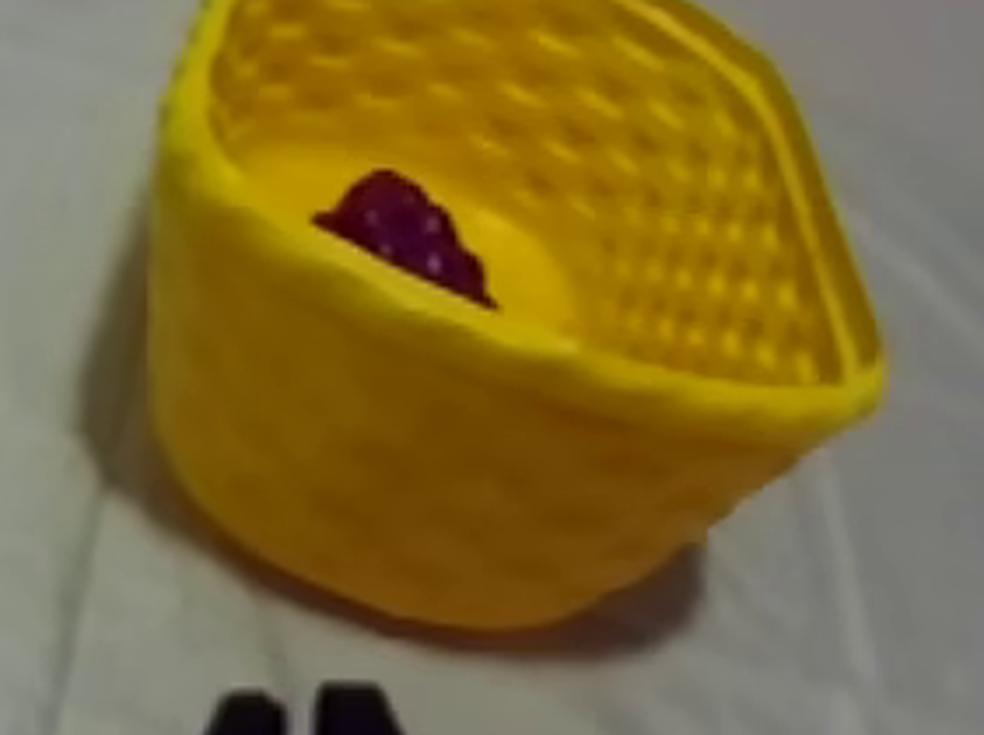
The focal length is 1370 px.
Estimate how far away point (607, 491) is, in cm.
29.5
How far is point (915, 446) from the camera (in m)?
0.49
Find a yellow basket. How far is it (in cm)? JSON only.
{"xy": [467, 460], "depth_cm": 28.8}
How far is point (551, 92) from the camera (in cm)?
45.4
